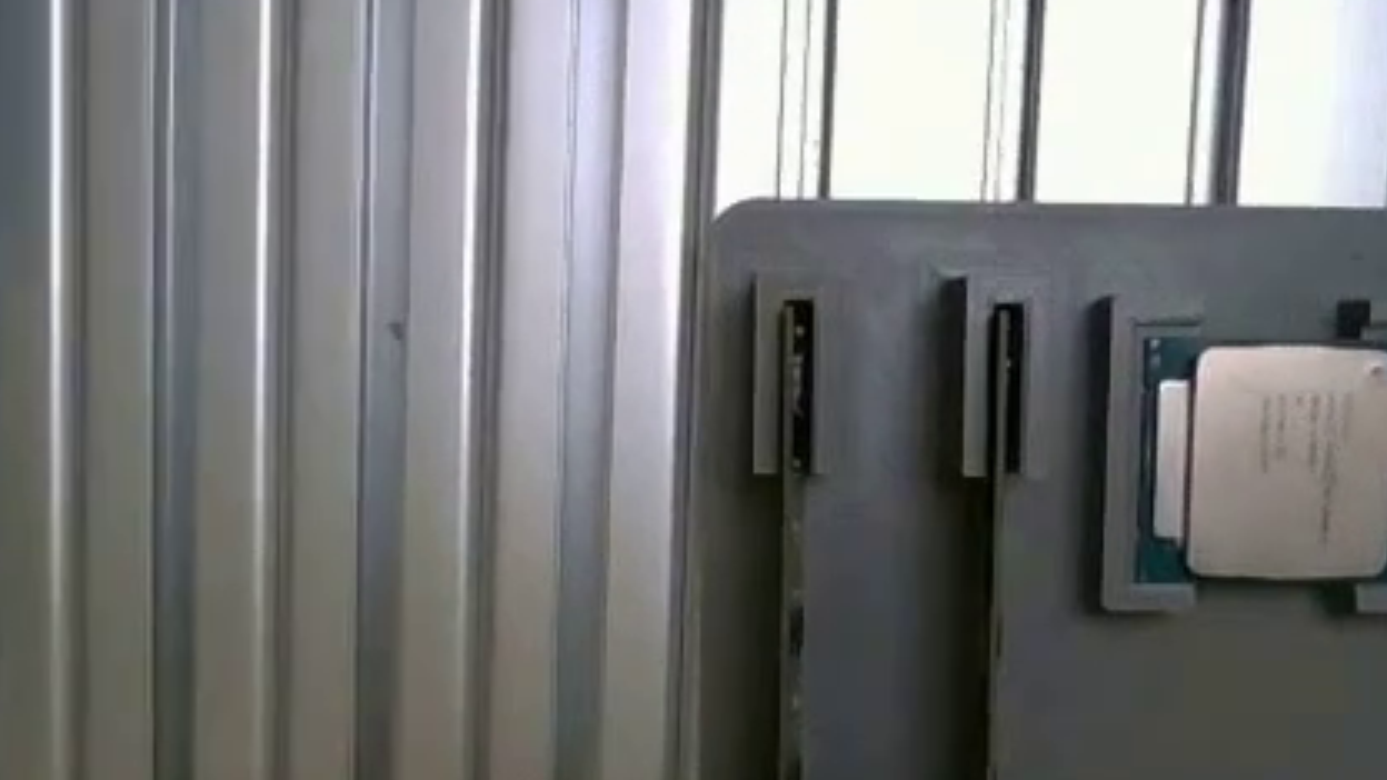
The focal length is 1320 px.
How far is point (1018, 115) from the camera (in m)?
0.253
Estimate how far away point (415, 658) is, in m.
0.258
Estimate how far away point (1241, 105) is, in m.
0.252
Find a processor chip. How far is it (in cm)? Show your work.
Pixel: (1295, 428)
Edges: (1291, 348), (1291, 578)
Size in pixels = 578 - 348 = 230 px
Real size ≈ 4.2 cm
Depth = focal length × real size / size in pixels = 1320 × 4.2 / 230 = 24.1 cm
